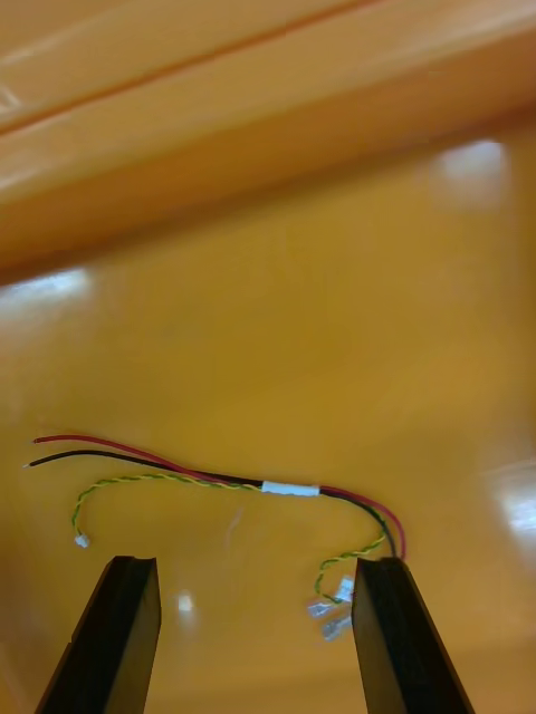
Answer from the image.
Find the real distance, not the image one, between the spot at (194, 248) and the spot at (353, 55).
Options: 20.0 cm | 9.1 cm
9.1 cm
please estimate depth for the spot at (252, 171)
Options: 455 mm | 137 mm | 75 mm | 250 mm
137 mm
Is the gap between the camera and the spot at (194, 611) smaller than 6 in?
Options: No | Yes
No
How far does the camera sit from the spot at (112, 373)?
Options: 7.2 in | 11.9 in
7.2 in
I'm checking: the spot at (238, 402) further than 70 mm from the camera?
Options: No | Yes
Yes
